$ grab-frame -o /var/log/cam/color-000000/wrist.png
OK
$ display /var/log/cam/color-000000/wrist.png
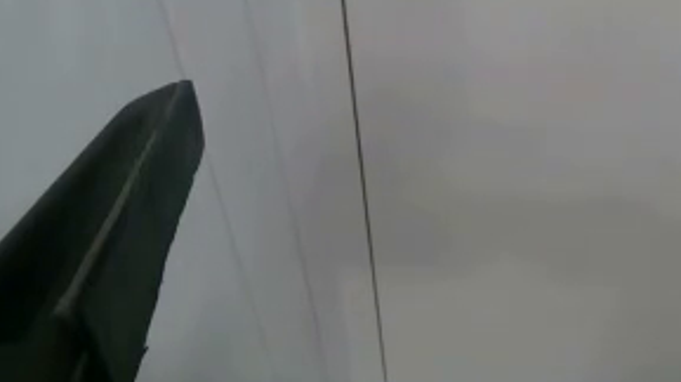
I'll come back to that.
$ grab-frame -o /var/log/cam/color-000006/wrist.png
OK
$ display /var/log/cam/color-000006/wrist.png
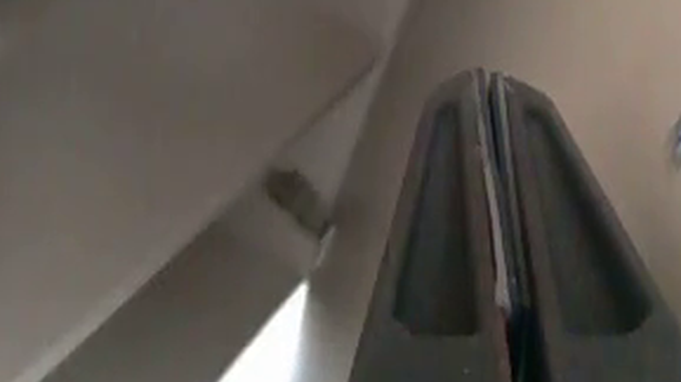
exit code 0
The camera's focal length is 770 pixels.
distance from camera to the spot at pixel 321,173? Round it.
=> 0.61 m
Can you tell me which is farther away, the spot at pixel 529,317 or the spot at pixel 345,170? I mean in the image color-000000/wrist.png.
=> the spot at pixel 529,317
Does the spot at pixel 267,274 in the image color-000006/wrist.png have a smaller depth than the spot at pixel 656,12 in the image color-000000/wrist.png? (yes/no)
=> no
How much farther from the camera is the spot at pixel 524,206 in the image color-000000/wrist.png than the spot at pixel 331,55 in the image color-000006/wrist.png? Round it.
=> 0.15 m
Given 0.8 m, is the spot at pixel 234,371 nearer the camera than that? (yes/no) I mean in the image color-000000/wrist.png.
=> yes
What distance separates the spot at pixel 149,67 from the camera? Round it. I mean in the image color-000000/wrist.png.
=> 0.30 m
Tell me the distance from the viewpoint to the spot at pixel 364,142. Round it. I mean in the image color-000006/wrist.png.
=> 0.53 m
